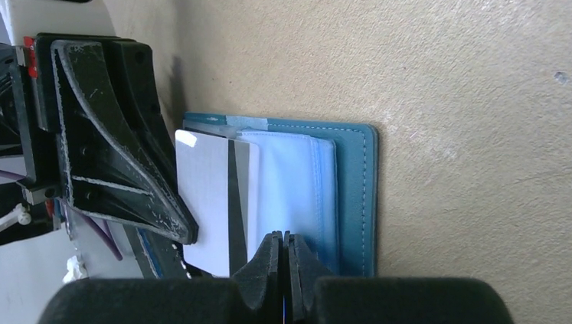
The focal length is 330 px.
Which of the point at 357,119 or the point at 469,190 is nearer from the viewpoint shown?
the point at 469,190

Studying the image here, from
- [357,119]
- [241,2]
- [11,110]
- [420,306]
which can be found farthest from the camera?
[11,110]

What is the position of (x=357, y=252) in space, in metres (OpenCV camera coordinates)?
(0.029, 0.036, 0.132)

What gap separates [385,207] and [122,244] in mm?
411

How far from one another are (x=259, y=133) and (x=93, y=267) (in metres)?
0.670

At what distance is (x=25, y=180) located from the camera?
0.641 ft

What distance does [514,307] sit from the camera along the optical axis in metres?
0.094

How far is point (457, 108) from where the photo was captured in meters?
0.098

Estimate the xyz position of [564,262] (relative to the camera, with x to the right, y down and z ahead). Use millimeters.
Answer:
(72, 26, 84)

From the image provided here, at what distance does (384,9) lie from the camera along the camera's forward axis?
11.1 centimetres

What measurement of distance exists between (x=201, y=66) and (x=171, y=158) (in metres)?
0.062

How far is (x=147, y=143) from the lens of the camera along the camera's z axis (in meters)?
0.198

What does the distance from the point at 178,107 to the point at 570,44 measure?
23.0 cm

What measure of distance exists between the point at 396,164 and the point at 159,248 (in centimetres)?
28.1

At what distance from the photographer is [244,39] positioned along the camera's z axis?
17.4 centimetres

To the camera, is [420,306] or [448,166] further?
[448,166]

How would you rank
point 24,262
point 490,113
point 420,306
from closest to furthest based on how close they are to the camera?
point 420,306 → point 490,113 → point 24,262

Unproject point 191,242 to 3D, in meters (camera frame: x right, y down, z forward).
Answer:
(-0.054, 0.046, 0.191)

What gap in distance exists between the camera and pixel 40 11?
17.6 centimetres

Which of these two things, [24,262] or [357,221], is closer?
[357,221]

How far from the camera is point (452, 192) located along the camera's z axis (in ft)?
0.338

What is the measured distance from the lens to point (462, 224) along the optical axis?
102mm

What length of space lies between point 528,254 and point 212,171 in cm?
13.7
